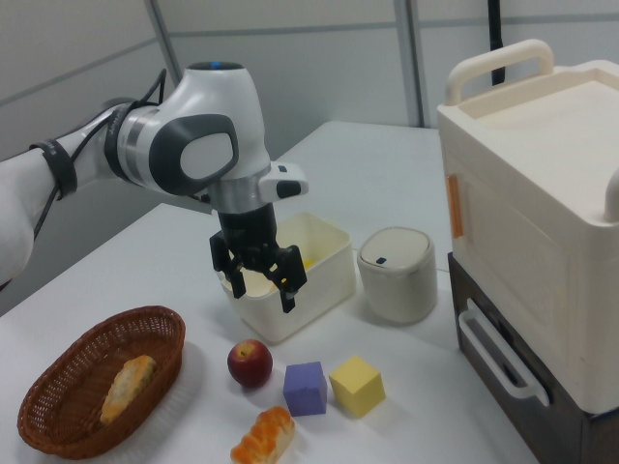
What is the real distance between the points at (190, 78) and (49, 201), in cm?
20.9
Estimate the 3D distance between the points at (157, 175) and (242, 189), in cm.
12.3
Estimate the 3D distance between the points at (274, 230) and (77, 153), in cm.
26.2
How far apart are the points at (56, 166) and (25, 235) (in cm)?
13.9
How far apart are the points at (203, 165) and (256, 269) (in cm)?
21.2
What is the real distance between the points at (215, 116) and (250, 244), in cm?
18.4
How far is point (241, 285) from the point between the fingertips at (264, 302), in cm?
4.6
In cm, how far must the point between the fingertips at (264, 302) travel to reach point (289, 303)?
5.7
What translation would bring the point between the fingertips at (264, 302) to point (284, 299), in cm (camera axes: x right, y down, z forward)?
3.2, -1.0, -4.6
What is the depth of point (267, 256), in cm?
79.1
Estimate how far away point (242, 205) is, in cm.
73.7
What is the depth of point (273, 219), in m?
0.783
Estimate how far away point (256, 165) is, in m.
0.725
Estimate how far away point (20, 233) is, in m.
0.530
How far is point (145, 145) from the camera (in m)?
0.630
